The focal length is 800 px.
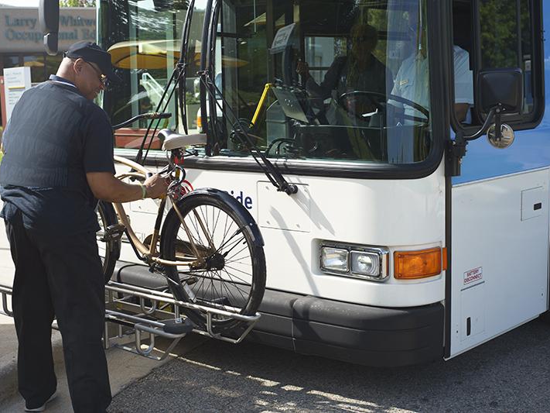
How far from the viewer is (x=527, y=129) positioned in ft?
15.8

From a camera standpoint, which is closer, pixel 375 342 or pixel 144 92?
pixel 375 342

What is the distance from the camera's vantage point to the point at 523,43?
4739mm

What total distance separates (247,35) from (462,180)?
152 cm

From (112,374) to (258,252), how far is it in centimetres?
151

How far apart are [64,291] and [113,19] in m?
2.33

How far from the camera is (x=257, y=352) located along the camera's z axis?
528 cm

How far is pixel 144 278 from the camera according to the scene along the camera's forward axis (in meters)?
5.02

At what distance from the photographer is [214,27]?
4733 mm

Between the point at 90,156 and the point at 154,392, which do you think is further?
the point at 154,392

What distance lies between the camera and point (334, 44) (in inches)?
172

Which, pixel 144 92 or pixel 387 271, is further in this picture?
pixel 144 92

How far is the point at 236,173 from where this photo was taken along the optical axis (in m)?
4.60

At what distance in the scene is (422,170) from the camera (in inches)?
158

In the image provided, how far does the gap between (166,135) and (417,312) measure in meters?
1.74

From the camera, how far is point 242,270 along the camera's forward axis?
15.0 feet

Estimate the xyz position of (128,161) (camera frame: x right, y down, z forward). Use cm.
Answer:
(-91, -28, 493)

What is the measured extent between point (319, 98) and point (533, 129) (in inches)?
54.8

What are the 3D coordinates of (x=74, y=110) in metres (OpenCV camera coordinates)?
(-0.95, -0.46, 3.80)

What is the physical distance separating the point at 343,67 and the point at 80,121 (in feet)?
4.73

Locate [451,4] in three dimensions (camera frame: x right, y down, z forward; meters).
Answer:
(0.90, -1.03, 4.11)
